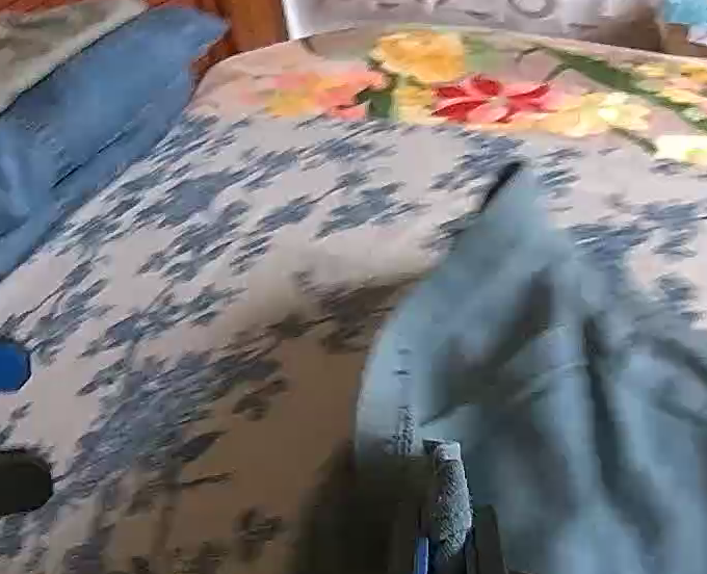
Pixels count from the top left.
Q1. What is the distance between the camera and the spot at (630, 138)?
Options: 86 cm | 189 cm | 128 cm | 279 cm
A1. 86 cm

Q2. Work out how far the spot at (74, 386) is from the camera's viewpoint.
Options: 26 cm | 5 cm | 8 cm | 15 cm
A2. 26 cm

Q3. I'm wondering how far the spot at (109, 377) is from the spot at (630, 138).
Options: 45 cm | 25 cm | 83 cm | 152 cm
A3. 83 cm

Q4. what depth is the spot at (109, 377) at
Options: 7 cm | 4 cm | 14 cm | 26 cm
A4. 26 cm

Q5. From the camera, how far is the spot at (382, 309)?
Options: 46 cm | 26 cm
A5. 26 cm

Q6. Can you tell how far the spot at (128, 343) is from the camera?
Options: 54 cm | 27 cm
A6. 27 cm

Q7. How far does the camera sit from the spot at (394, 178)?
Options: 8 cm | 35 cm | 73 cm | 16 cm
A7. 35 cm

